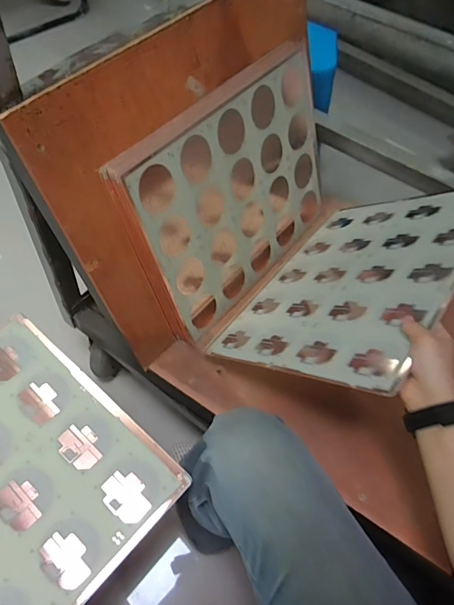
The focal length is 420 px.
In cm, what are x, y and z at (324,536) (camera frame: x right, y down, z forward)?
(10.5, 25.7, 44.7)

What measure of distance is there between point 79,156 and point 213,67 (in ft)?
0.874

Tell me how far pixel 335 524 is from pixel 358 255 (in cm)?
42.9

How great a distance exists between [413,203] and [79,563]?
0.759 metres

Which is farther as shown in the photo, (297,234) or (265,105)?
(297,234)

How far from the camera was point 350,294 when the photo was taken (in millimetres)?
645

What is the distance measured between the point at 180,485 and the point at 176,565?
53.98 inches

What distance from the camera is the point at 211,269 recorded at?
73.1 centimetres

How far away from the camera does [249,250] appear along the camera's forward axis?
0.801 metres

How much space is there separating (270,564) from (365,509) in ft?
0.545

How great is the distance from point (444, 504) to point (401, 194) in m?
1.225

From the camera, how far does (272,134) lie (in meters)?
0.757

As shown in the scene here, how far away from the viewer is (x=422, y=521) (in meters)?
0.532

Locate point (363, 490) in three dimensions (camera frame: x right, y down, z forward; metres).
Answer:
(0.184, 0.260, 0.572)

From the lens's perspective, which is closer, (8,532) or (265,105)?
(8,532)

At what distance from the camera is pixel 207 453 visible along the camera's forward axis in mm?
496

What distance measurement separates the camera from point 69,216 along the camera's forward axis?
53.9cm

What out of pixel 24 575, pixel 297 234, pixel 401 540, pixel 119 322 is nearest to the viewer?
pixel 24 575

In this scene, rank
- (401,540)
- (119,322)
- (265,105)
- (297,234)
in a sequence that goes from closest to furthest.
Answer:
(401,540) → (119,322) → (265,105) → (297,234)

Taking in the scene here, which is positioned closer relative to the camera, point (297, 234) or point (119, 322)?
point (119, 322)

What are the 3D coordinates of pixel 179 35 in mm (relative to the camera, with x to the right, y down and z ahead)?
(-70, -366, 599)

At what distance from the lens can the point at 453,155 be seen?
134.9 cm

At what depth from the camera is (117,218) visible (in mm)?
595
